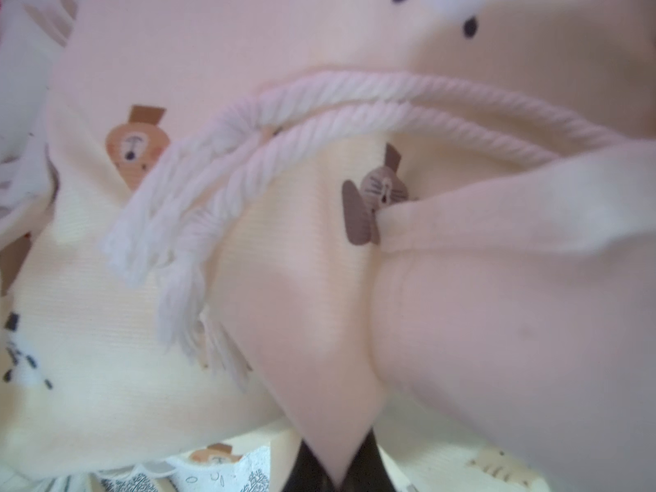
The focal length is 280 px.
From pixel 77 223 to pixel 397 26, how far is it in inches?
4.64

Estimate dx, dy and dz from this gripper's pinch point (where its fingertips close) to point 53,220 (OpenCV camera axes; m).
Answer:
(-0.103, -0.058, 0.007)

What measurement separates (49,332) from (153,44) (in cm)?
9.6

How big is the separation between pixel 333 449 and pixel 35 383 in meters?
0.120

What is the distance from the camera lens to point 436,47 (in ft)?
0.229

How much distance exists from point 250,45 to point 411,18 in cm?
4.3

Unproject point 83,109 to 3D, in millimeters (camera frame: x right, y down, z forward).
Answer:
(-77, -40, 89)

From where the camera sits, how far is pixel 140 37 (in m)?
0.086

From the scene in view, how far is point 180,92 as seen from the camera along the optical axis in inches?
3.13

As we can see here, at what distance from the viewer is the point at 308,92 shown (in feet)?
0.215

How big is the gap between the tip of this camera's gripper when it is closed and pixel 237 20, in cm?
11.3

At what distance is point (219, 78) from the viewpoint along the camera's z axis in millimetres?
76

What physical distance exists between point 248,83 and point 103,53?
0.057m

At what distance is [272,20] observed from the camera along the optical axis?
73mm

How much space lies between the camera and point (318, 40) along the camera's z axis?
0.070m

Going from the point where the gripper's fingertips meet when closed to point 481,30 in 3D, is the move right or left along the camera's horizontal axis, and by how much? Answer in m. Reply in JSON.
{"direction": "right", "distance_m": 0.036}

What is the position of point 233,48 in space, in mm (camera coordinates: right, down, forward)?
(-26, -50, 76)

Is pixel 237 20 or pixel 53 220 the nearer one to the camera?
pixel 237 20

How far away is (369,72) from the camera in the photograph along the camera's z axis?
66mm

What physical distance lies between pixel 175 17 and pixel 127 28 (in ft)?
0.061

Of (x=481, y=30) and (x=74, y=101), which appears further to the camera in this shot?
(x=74, y=101)

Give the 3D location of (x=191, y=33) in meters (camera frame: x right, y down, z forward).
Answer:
(-0.039, -0.057, 0.080)

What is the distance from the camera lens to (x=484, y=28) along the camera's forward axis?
71 mm
